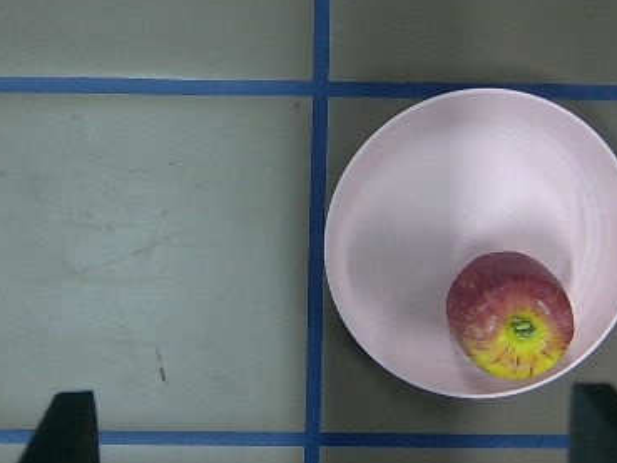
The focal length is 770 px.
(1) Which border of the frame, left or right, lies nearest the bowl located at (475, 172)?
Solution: right
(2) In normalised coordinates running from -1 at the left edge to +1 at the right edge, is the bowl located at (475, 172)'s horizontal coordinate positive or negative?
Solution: positive
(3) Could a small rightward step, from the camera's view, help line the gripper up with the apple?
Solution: yes
